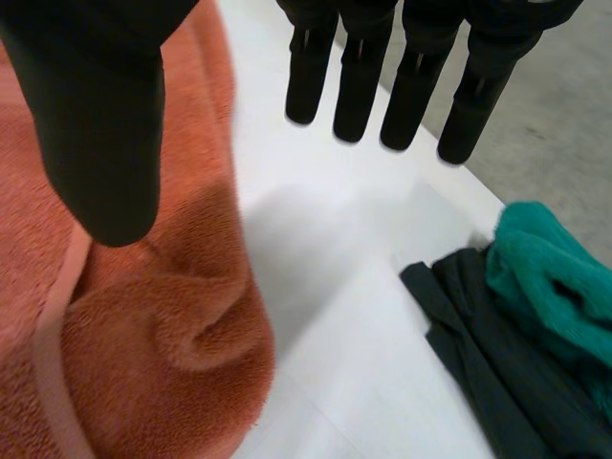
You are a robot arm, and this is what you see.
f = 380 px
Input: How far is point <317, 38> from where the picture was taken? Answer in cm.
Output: The camera is 12.5cm from point <317, 38>.
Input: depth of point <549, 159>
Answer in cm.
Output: The depth is 57.2cm.
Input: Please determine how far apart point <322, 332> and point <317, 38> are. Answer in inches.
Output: Estimated: 7.4in.
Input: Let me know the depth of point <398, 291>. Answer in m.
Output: Around 0.320m.
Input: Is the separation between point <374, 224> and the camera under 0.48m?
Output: Yes
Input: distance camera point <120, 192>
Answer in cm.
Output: That's 7.4cm.
